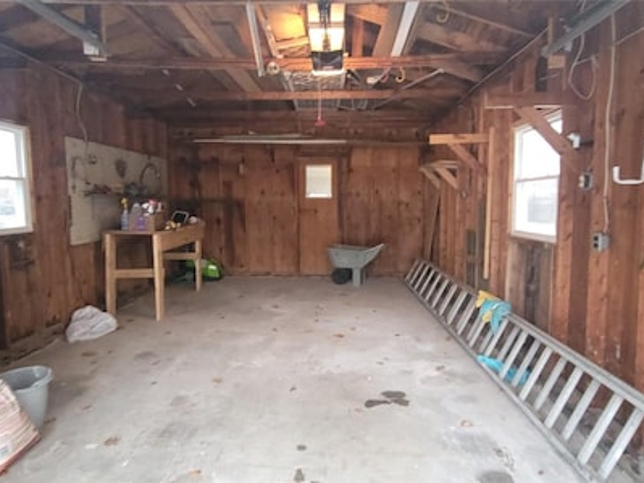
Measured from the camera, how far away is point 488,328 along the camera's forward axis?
3.71m

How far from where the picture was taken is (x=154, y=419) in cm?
240

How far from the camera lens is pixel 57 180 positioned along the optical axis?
394 cm

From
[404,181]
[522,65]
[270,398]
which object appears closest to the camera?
[270,398]

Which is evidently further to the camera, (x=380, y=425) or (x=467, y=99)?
(x=467, y=99)

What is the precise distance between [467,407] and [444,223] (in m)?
3.44

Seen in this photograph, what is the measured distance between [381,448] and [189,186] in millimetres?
5640

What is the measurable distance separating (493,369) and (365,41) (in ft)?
9.36

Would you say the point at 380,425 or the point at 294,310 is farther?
the point at 294,310

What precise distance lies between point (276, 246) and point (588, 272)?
16.2 ft

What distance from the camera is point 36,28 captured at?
3.04 metres

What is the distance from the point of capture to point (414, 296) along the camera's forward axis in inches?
208

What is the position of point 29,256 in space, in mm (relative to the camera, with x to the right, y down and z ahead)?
(-2541, 126, 3630)

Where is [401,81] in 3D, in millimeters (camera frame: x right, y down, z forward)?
(810, -1627, 4184)

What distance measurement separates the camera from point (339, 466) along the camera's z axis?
1.97 m

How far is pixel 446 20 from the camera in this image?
9.38ft

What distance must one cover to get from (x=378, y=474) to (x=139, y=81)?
171 inches

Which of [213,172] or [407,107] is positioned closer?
[407,107]

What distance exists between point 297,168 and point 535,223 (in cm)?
412

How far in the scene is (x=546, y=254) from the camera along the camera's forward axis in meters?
3.07

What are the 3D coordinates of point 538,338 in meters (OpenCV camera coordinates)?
(1.47, 0.66, 2.78)

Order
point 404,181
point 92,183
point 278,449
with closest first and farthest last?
point 278,449 < point 92,183 < point 404,181

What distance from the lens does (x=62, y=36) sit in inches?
126
